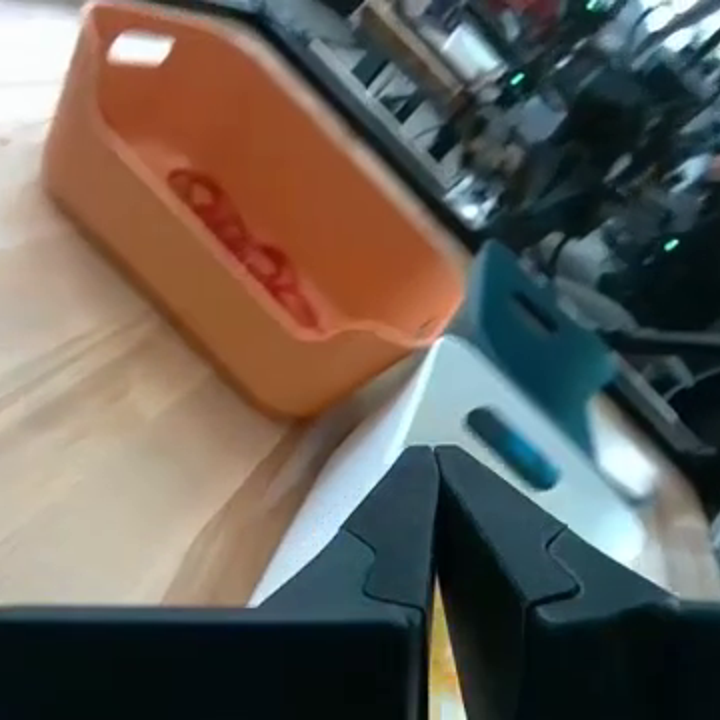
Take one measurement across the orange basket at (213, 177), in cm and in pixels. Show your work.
True size ~ 17.9 cm
Edge pixels: (80, 41), (395, 360)
Size in pixels = sqrt((395 - 80)**2 + (360 - 41)**2) = 448 px
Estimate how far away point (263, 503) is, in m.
0.266
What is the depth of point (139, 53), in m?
0.321
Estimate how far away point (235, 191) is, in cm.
39.8
